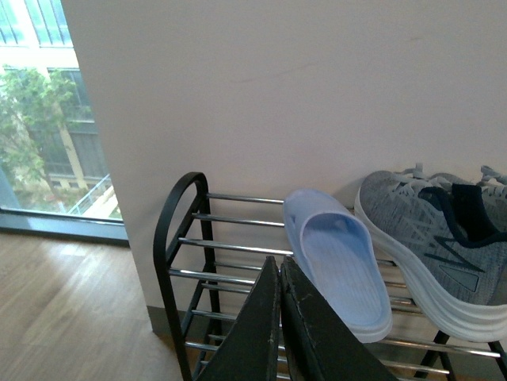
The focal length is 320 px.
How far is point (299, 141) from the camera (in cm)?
49.4
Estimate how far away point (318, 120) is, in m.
0.47
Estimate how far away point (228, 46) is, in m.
0.44
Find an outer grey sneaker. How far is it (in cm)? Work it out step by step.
Location: (436, 230)
Endpoints: (404, 277), (490, 222)
Size in pixels = √((490 − 404)² + (277 − 222)²) = 102 px
True size ≈ 10.3 cm
Distance from the camera = focal length × true size ÷ size in pixels = 320 × 10.3 ÷ 102 = 32.3 cm
